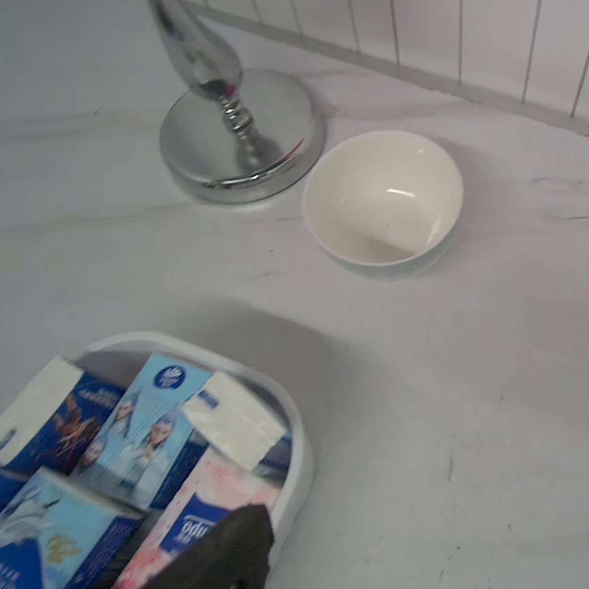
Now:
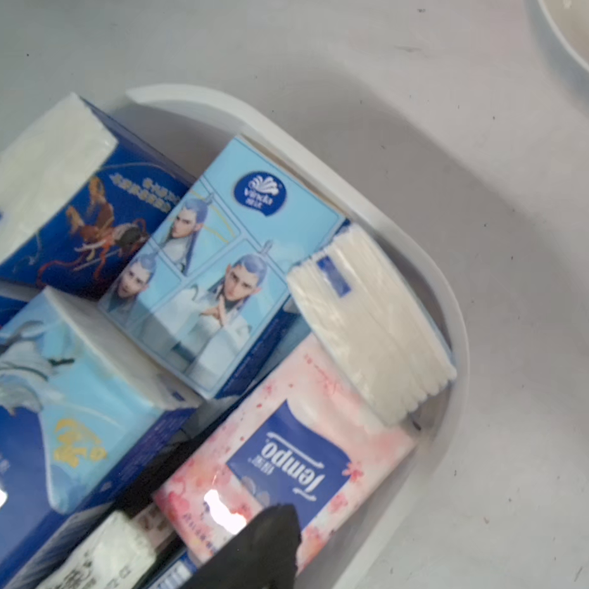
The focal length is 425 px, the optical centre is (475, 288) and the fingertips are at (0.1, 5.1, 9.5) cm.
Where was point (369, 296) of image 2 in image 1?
[230, 404]
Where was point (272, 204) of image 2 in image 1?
[177, 382]
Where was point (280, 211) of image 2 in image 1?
[182, 384]
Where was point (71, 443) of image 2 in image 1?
[58, 548]
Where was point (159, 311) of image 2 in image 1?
[110, 464]
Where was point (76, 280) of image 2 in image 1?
[58, 462]
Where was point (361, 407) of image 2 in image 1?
[244, 478]
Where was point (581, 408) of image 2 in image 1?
[417, 455]
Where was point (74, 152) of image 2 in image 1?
[58, 385]
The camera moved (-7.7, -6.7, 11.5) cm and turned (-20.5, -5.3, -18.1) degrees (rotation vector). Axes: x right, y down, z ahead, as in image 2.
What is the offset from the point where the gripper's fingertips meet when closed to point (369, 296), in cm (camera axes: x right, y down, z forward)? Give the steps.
Same point in image 1: (230, 404)
Lens distortion: small, but non-square pixels can throw off triangulation
Depth ≈ 12.1 cm
Right of the camera = (x - centre x) · depth / focal length = (369 - 475) · 12.1 / 425 = -3.0 cm
Down from the camera = (y - centre y) · depth / focal length = (296 - 288) · 12.1 / 425 = 0.2 cm
Offset = (right, down, depth) - fingertips = (-3.0, 0.2, 12.1) - (0.1, 5.1, 9.5) = (-3.1, -4.9, 2.6) cm
Would the fingertips close on that exact spot? no
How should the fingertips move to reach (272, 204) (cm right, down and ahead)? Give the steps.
Same point in image 1: (177, 382)
Lens distortion: small, but non-square pixels can throw off triangulation
Depth ≈ 14.8 cm
Right of the camera ≈ -7.1 cm
Down from the camera ≈ -2.7 cm
Offset = (right, down, depth) - fingertips = (-7.1, -2.7, 14.8) - (0.1, 5.1, 9.5) = (-7.2, -7.8, 5.3) cm
Would the fingertips close on that exact spot? no
